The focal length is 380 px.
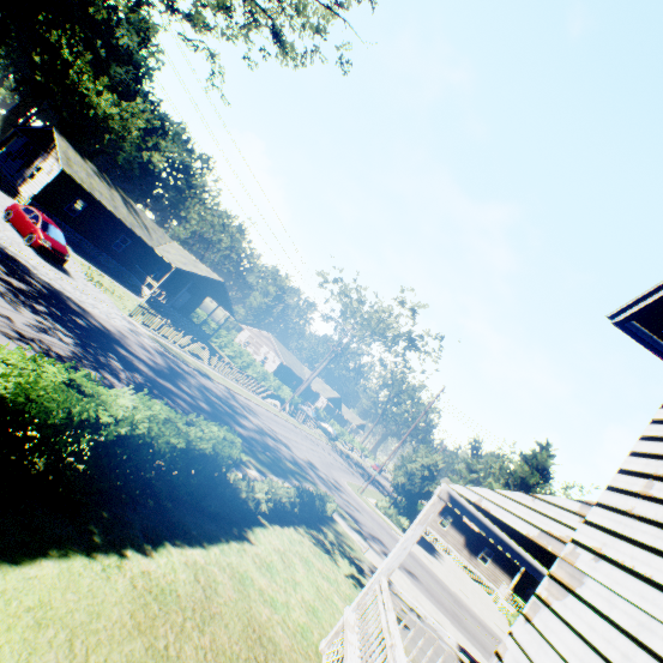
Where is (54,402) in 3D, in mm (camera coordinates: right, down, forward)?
(-3896, 1008, 5473)

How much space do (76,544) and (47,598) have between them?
1.11 meters

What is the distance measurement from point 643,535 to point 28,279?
19693 millimetres

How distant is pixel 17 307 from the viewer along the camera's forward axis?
12301 mm

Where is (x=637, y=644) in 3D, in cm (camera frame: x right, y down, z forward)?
(227, 232, 275)

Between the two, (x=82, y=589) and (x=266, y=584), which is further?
(x=266, y=584)

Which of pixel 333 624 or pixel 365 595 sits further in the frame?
pixel 333 624

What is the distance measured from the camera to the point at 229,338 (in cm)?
5252

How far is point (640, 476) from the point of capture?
12.7ft

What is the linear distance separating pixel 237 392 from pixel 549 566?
2659 centimetres

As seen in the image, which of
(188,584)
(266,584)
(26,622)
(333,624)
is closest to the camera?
(26,622)

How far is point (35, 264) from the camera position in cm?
1862

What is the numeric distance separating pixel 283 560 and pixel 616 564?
9.24 metres

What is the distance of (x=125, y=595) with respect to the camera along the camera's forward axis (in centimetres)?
567

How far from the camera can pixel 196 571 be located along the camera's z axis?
736 cm

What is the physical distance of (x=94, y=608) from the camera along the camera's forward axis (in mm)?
5116

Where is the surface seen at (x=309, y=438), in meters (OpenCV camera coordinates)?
(-2.31, 11.71, 41.65)

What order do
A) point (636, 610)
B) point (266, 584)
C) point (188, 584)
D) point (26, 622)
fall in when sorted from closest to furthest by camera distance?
point (636, 610)
point (26, 622)
point (188, 584)
point (266, 584)

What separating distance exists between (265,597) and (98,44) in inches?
3473

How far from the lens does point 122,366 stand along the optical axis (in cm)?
1505

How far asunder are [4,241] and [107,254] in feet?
66.4

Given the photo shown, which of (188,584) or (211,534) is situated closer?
(188,584)

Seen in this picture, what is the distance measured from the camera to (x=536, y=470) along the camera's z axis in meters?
52.4
